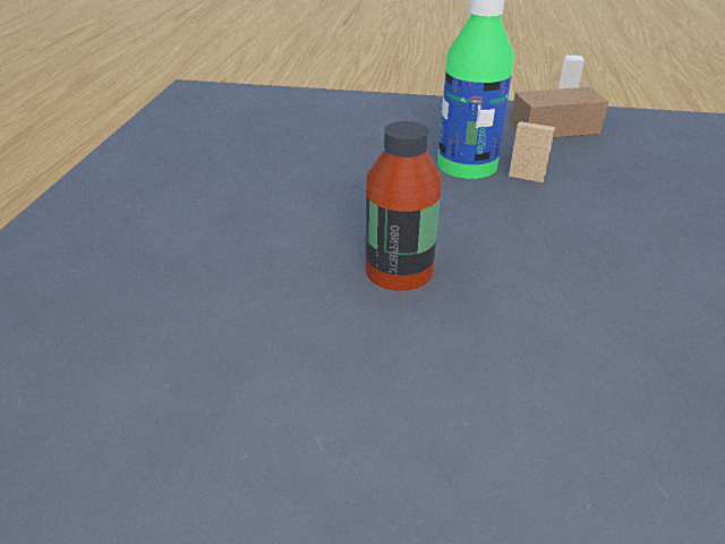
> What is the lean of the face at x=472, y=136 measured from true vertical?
0 degrees
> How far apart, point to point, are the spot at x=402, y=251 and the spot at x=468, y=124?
19 centimetres
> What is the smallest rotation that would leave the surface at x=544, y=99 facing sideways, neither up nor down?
90 degrees
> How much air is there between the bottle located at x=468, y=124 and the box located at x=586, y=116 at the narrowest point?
6 centimetres
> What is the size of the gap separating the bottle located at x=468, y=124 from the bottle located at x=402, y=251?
14 centimetres
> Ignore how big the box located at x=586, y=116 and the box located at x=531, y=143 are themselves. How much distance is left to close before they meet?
8 centimetres
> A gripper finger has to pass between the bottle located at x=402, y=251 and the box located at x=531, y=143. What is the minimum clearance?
17 centimetres
